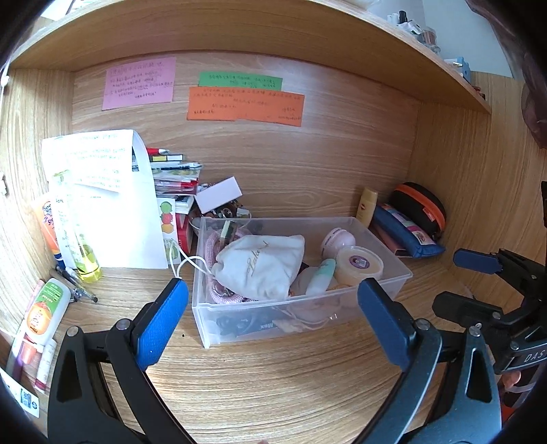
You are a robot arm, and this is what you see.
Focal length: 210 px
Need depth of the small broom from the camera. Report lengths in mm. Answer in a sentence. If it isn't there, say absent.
absent
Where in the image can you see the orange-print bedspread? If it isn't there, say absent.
absent
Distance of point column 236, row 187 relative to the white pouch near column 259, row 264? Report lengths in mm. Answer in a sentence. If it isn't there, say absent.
The distance from the white pouch near column 259, row 264 to point column 236, row 187 is 165 millimeters.
